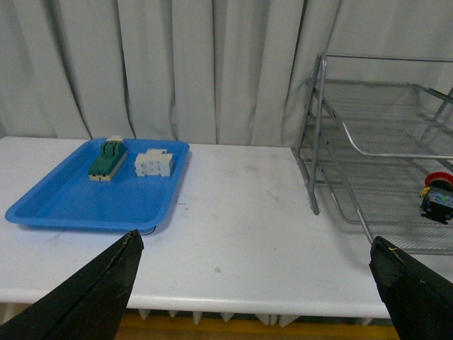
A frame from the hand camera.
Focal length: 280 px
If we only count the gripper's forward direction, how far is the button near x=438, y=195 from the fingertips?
23.5 centimeters.
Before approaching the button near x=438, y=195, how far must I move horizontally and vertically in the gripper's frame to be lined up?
Right 27.8 centimeters; down 14.4 centimeters.
